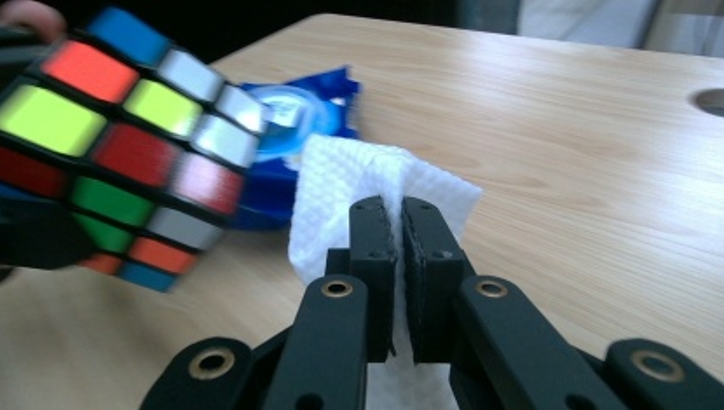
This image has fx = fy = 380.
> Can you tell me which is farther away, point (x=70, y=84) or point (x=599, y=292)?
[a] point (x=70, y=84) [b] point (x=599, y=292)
b
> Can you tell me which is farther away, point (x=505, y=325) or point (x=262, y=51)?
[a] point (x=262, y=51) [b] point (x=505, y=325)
a
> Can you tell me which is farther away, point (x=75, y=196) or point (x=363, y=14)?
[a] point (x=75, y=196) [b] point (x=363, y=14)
b
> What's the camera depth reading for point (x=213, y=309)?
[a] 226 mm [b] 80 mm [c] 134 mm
a
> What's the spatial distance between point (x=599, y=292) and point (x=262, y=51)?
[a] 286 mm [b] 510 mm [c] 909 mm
b
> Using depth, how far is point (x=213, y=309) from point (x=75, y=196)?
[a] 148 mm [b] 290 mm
a
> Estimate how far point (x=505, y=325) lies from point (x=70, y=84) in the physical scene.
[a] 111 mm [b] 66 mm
a
